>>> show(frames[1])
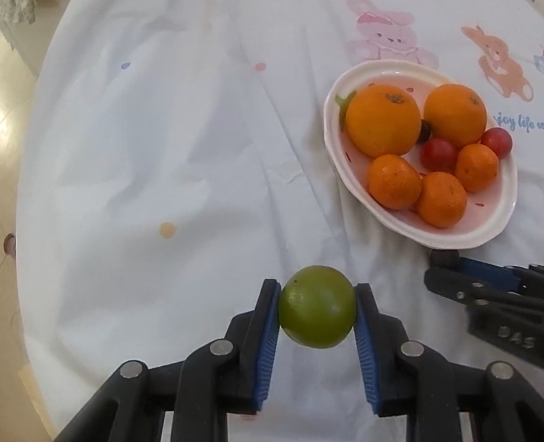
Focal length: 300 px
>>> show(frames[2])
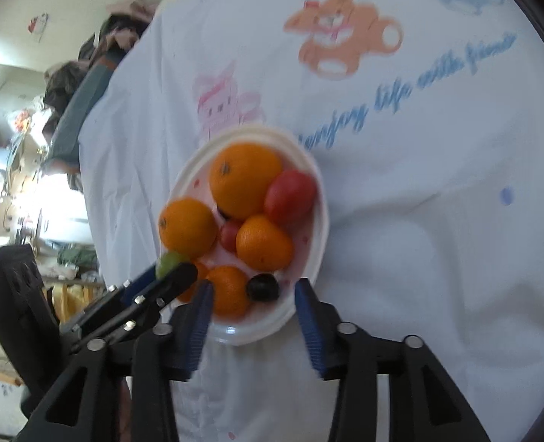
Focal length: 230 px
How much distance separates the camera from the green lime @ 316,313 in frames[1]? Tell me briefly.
Roughly 10.2 cm.

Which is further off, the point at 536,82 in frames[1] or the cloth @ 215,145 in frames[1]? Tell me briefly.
The point at 536,82 in frames[1] is further away.

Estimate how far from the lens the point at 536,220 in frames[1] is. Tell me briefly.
The camera is 21.9 cm from the point at 536,220 in frames[1].

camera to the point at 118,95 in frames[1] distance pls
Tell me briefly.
Depth: 22.5 cm.

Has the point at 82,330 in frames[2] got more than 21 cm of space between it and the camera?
no

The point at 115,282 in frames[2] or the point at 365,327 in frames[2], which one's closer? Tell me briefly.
I'd say the point at 365,327 in frames[2].

